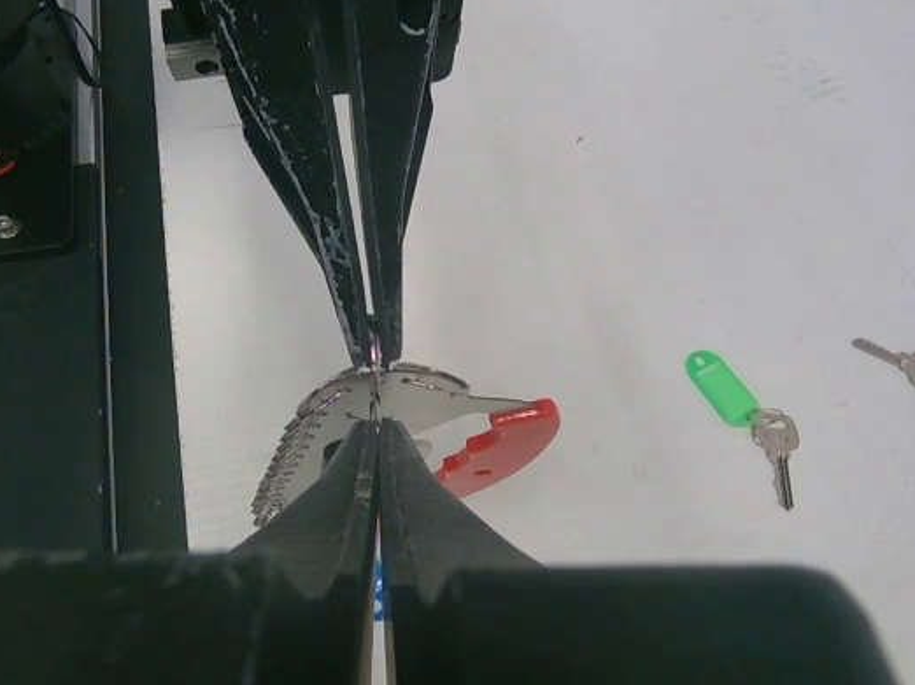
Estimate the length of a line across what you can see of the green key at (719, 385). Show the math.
Actual size ≈ 4.9 cm
Edges: (693, 352), (751, 425)
Size in pixels = √((751 - 693)² + (425 - 352)²) = 93 px
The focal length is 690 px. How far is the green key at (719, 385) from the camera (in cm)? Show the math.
Depth = focal length · actual size / size in pixels = 690 · 4.9 / 93 = 36.4 cm
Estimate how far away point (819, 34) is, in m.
0.514
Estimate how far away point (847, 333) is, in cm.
39.6
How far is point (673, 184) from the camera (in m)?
0.439
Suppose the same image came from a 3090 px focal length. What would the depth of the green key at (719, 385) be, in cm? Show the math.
Depth = focal length · actual size / size in pixels = 3090 · 4.9 / 93 = 162.8 cm
